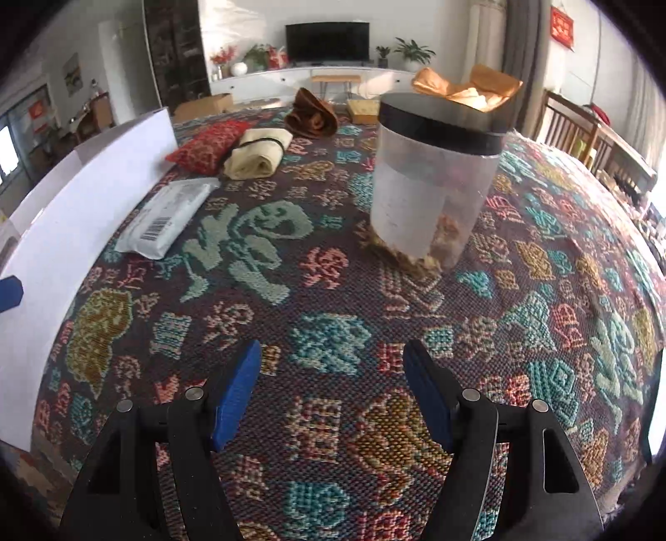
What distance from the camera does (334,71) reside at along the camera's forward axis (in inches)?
79.67

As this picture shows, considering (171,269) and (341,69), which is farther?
(341,69)

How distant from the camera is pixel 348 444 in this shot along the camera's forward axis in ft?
0.392

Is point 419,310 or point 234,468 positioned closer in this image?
point 234,468

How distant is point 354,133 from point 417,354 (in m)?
0.380

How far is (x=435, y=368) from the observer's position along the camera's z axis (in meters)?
0.086

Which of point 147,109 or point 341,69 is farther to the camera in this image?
point 147,109

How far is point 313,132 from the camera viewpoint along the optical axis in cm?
35.2

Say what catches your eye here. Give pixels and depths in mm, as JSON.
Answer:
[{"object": "patterned rug", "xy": [333, 333], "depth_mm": 165}, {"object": "frosted jar", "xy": [433, 183], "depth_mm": 130}]

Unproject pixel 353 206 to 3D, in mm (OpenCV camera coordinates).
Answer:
(23, -68, 247)

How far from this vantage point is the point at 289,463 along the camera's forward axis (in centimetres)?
11.3

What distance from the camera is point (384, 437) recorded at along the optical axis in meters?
0.121

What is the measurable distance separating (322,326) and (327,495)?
0.109 meters

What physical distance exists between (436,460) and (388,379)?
0.060 m

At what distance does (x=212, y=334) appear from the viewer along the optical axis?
0.163 meters

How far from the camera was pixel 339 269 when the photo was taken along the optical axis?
0.198m

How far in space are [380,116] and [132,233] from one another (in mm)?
245

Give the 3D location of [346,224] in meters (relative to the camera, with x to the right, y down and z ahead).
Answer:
(0.016, -0.046, 0.230)
